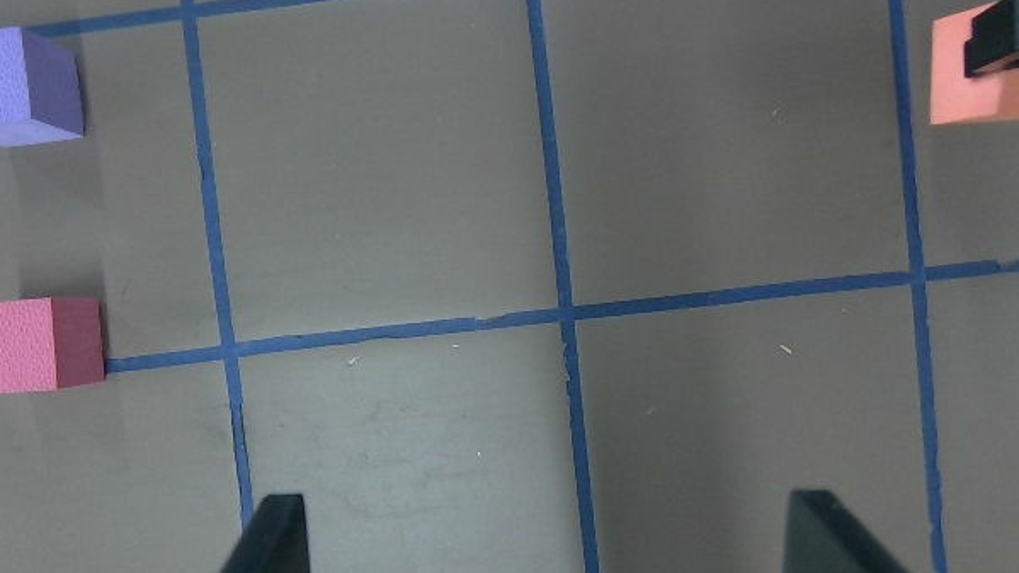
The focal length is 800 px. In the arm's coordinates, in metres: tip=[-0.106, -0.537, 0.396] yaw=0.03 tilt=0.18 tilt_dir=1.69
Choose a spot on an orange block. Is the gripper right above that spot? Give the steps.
Orange block: at (963, 99)
Going straight down, the gripper lands at: (529, 356)
Gap right in the picture ≈ 0.227 m
Gap up in the picture ≈ 0.141 m
Picture right, in the arm's axes = (cos(yaw), sin(yaw)) = (cos(0.03), sin(0.03)) = (1.000, 0.030)
Picture up, in the arm's axes = (-sin(yaw), cos(yaw)) = (-0.030, 1.000)
Move = gap right · picture right + gap up · picture up = 0.227 · (1.000, 0.030) + 0.141 · (-0.030, 1.000) = (0.223, 0.148) m
Goal = tip + move = (-0.106, -0.537) + (0.223, 0.148) = (0.117, -0.389) m
Distance to move = √(0.223² + 0.148²) = 0.268 m
Lined up (within 0.02 m)? 0.268 ≥ 0.02, so no
